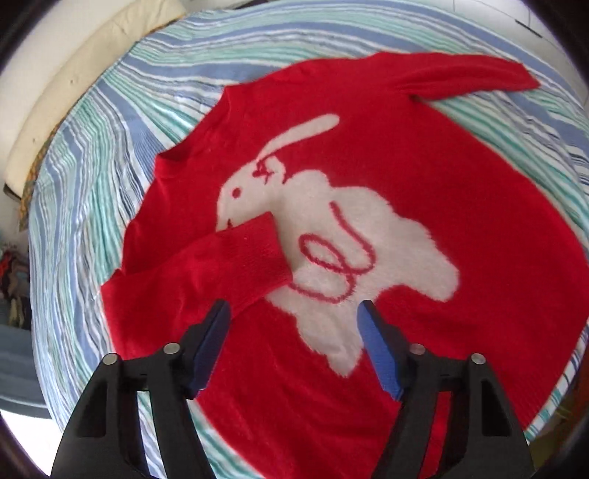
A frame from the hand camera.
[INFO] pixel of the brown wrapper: brown wrapper not visible
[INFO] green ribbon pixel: can't see any green ribbon
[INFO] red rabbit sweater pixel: (x=423, y=155)
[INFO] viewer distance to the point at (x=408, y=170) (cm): 14
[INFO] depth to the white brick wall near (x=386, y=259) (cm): no white brick wall in view
